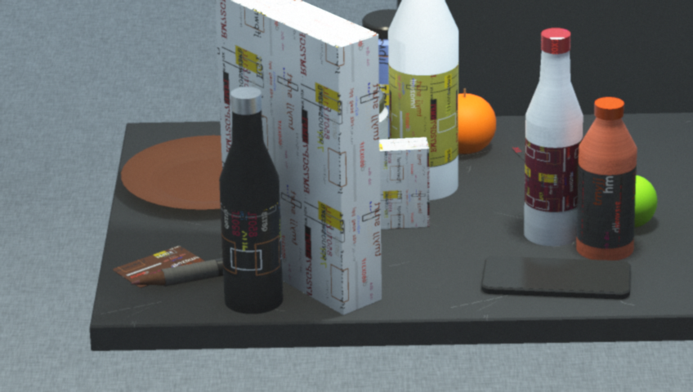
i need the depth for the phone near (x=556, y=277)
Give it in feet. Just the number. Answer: 8.5
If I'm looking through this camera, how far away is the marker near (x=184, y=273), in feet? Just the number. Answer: 8.5
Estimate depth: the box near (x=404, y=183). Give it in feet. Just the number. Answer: 8.8
